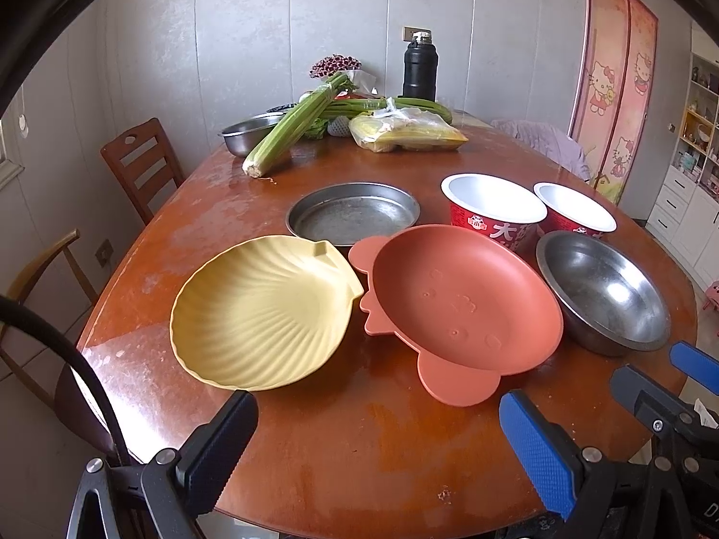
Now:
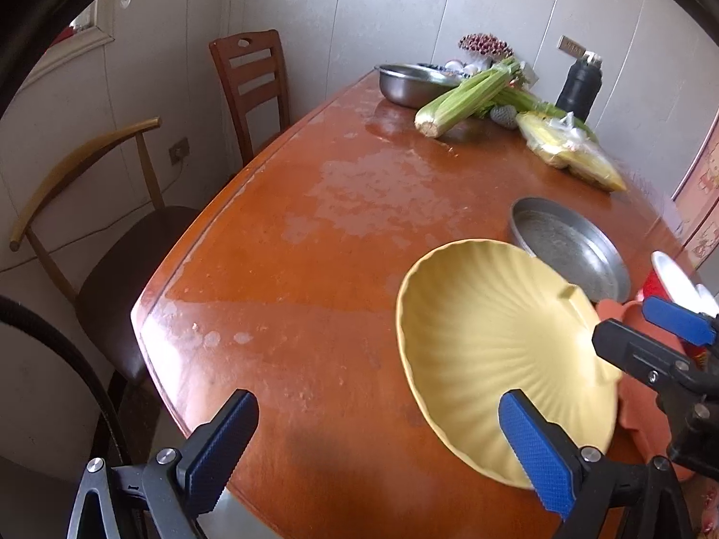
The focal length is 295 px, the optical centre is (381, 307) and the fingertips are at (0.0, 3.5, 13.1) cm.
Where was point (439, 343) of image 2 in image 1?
[210, 331]
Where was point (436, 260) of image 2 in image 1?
[207, 273]
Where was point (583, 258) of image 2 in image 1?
[379, 216]
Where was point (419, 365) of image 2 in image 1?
[192, 349]
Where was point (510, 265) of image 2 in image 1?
[273, 249]
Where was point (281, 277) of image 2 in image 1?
[139, 315]
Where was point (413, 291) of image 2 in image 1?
[184, 305]
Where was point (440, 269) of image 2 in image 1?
[212, 274]
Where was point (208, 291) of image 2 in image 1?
[104, 337]
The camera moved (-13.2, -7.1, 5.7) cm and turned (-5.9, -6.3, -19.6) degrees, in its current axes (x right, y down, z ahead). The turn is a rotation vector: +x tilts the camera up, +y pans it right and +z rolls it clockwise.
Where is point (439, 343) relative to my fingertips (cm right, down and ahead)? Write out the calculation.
Match in image 1: (210, 331)
Lens distortion: too large to triangulate
Estimated depth ≈ 15.3 cm
Right of the camera = (x - centre x) * depth / focal length = (439 - 381) * 15.3 / 295 = 3.0 cm
Down from the camera = (y - centre y) * depth / focal length = (343 - 307) * 15.3 / 295 = 1.9 cm
Offset = (right, down, depth) - fingertips = (3.0, 1.9, 15.3) - (0.0, 3.5, 13.1) = (3.0, -1.6, 2.2) cm
Between the fingers? no
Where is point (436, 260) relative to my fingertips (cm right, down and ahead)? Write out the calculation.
Match in image 1: (207, 273)
Lens distortion: too large to triangulate
Estimated depth ≈ 16.6 cm
Right of the camera = (x - centre x) * depth / focal length = (436 - 381) * 16.6 / 295 = 3.1 cm
Down from the camera = (y - centre y) * depth / focal length = (260 - 307) * 16.6 / 295 = -2.6 cm
Offset = (right, down, depth) - fingertips = (3.1, -2.6, 16.6) - (0.0, 3.5, 13.1) = (3.1, -6.1, 3.5) cm
Between the fingers? no
